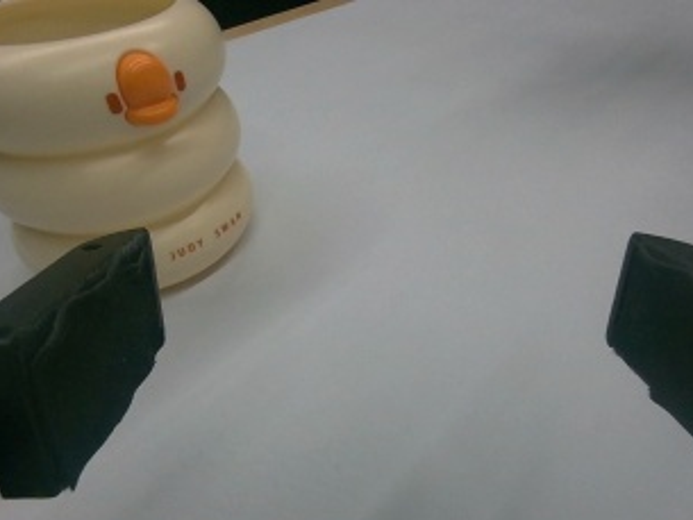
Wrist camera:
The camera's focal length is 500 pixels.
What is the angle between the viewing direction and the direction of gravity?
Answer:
51°
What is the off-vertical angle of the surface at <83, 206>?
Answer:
4°
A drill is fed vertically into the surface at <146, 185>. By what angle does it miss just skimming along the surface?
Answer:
8°
